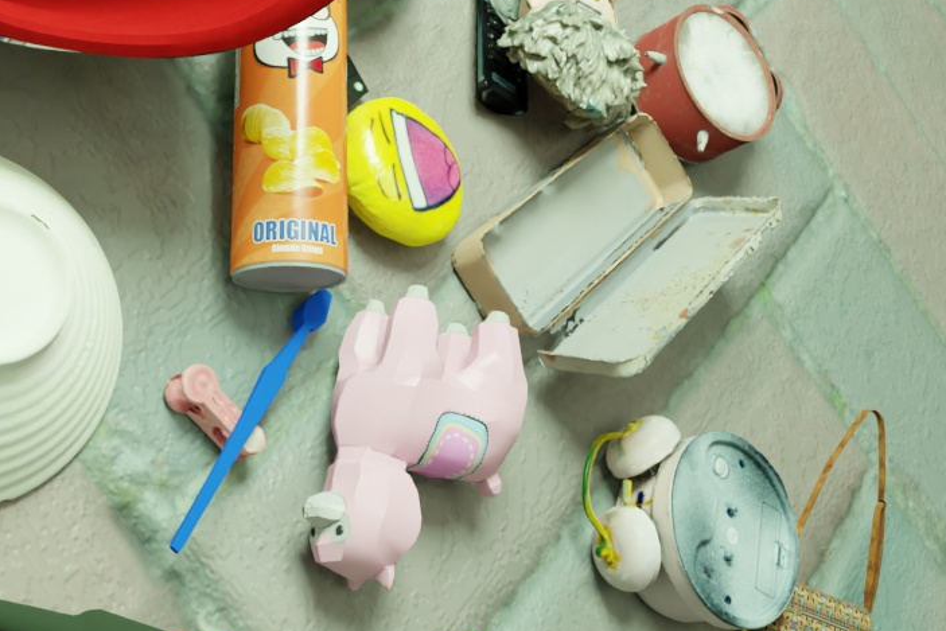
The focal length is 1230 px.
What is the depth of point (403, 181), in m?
0.721
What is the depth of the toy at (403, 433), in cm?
66.5
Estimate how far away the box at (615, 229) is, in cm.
80.2
